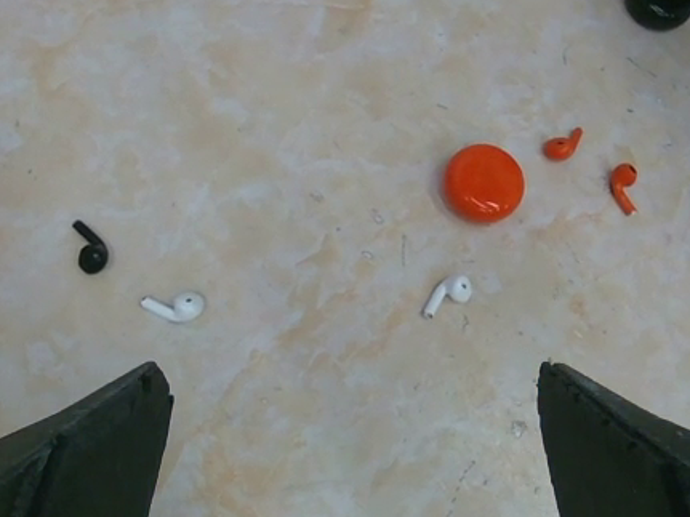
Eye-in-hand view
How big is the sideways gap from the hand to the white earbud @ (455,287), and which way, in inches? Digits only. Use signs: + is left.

-2.2

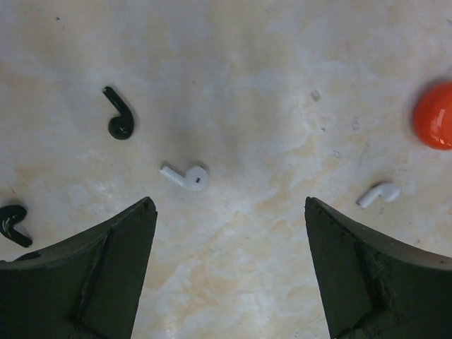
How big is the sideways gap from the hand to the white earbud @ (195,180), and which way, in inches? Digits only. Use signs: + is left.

1.0

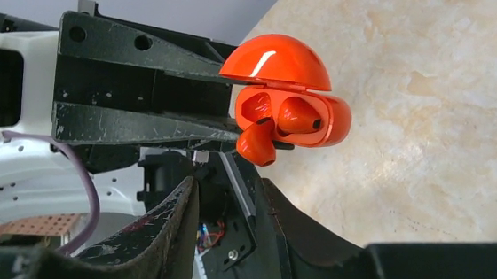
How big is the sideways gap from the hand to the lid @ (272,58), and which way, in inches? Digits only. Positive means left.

-0.6

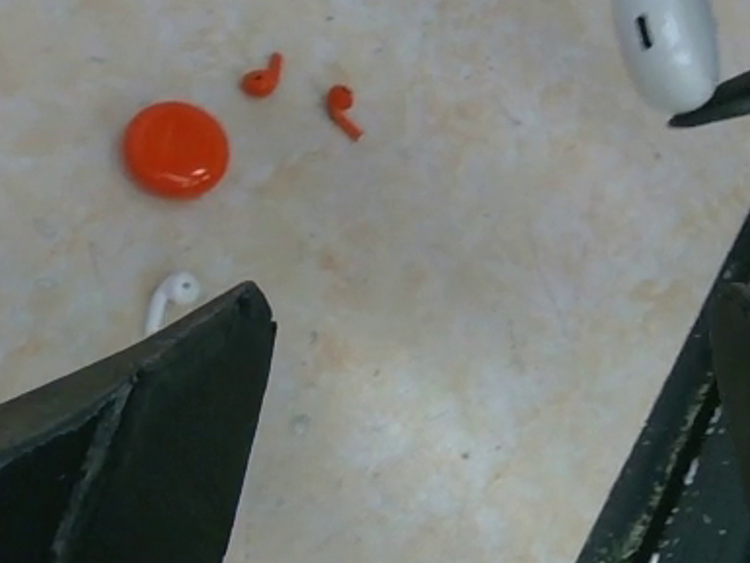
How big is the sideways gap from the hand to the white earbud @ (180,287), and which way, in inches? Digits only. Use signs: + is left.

5.7

